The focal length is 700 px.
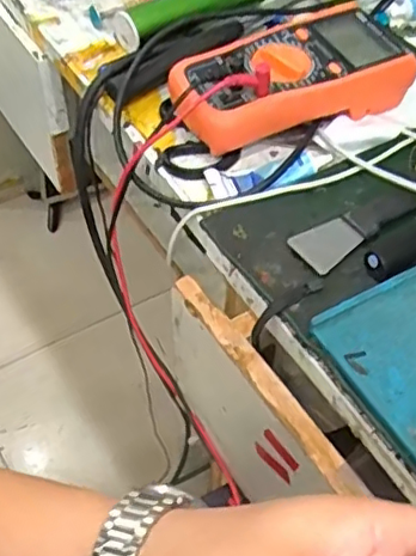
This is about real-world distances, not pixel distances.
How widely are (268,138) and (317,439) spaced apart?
0.234 metres

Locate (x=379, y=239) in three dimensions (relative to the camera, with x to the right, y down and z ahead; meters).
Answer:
(0.117, -0.026, 0.470)

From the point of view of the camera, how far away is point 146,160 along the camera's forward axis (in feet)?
1.758

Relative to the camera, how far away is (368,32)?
1.852 feet

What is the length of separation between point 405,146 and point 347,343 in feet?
0.642

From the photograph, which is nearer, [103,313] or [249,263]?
[249,263]

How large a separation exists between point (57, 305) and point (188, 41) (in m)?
0.930

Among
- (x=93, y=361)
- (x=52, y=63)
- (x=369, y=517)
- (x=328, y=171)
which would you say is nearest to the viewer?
(x=369, y=517)

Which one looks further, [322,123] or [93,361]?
[93,361]

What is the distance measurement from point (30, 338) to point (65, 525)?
43.85 inches

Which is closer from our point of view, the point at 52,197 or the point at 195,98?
the point at 195,98

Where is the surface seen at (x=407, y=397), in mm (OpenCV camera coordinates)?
(115, 69, 391)

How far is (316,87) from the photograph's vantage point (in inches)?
20.31

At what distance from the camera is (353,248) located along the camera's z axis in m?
0.468

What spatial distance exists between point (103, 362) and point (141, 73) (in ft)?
2.746

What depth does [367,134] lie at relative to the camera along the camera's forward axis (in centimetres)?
54.4

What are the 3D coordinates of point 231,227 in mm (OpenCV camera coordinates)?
(16, -34, 477)

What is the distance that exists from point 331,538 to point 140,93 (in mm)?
409

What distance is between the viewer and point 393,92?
55.7cm

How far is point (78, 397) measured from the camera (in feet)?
4.307

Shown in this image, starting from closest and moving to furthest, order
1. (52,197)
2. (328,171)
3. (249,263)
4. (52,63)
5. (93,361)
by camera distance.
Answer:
(249,263)
(328,171)
(52,63)
(93,361)
(52,197)

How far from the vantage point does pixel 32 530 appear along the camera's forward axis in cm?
29.1

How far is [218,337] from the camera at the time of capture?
456 millimetres
